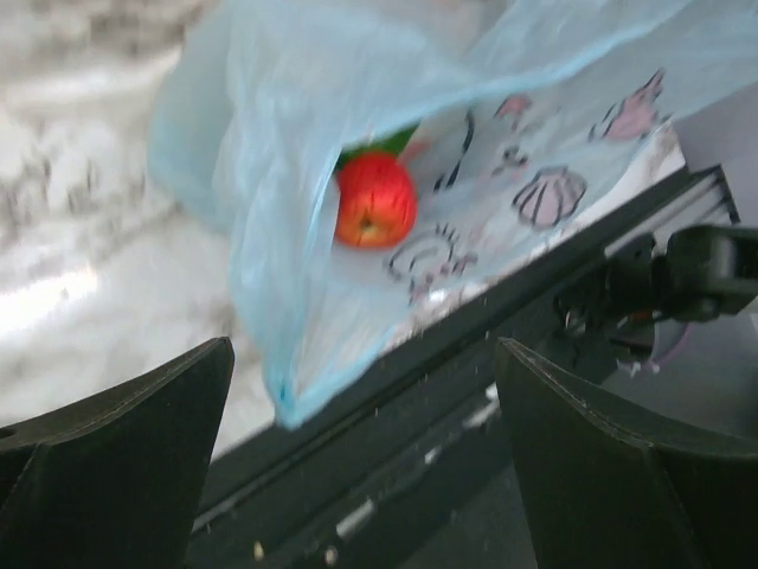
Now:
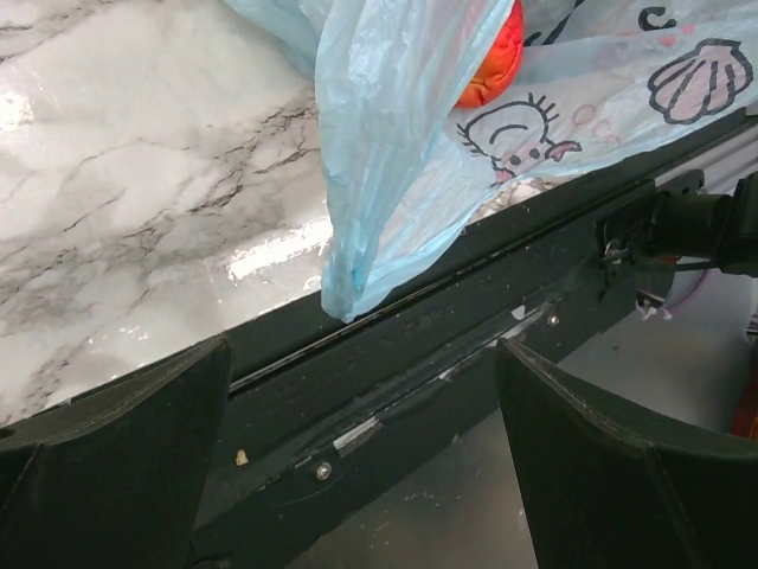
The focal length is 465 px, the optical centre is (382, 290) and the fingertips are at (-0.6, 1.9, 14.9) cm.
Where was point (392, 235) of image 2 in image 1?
[325, 358]
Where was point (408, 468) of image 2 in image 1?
[412, 547]
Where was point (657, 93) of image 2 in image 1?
[523, 209]
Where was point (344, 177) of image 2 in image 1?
[259, 337]
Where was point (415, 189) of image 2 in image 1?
[334, 324]
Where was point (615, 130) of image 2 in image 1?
[500, 242]
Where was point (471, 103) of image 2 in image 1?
[388, 245]
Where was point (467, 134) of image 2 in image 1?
[391, 266]
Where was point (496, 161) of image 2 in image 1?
[415, 282]
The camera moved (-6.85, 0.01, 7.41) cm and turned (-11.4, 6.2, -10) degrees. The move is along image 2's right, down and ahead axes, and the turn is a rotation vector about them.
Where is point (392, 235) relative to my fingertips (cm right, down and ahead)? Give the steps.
Same point in image 1: (325, 358)
Lens distortion: small
Without the rotation = (325, 358) rotated by (11.4, -6.2, 10) degrees = (271, 250)
Shift in x = 271 − 392 = -121 px
Pixels from centre = 271 − 382 = -111 px
Depth = (focal length × move right − pixels from centre × move ahead) / shift = (465 × (-6.85) − (-111) × 7.41) / (-121) = (-3185.25 − (-822.51)) / (-121) = -2362.74 / (-121) = 19.5 cm
Right of the camera = (x − centre x) × depth / focal length = (392 − 382) × 19.5 / 465 = 0.4 cm
Down from the camera = (y − centre y) × depth / focal length = (235 − 290) × 19.5 / 465 = -2.3 cm
Offset = (right, down, depth) − fingertips = (0.4, -2.3, 19.5) − (-0.6, 1.9, 14.9) = (1.0, -4.2, 4.6) cm
Would closing now pinch that exact spot? no
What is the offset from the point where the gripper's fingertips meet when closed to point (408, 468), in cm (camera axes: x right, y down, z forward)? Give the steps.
Same point in image 1: (412, 547)
Lens distortion: small
Without the rotation = (412, 547) rotated by (11.4, -6.2, 10) degrees = (327, 435)
Shift in x = 327 − 408 = -81 px
Pixels from centre = 327 − 382 = -55 px
Depth = (focal length × move right − pixels from centre × move ahead) / shift = (465 × (-6.85) − (-55) × 7.41) / (-81) = (-3185.25 − (-407.55)) / (-81) = -2777.7 / (-81) = 34.3 cm
Right of the camera = (x − centre x) × depth / focal length = (408 − 382) × 34.3 / 465 = 1.9 cm
Down from the camera = (y − centre y) × depth / focal length = (468 − 290) × 34.3 / 465 = 13.1 cm
Offset = (right, down, depth) − fingertips = (1.9, 13.1, 34.3) − (-0.6, 1.9, 14.9) = (2.5, 11.2, 19.4) cm
Would closing now pinch that exact spot? no
